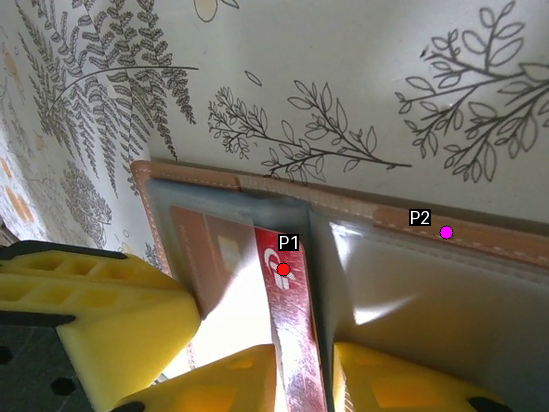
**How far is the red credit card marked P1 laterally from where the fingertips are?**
0.5 cm to the left

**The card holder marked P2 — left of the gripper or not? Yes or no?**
No

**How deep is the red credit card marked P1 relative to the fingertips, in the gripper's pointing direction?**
Roughly 0.7 cm

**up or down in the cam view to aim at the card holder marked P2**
Up

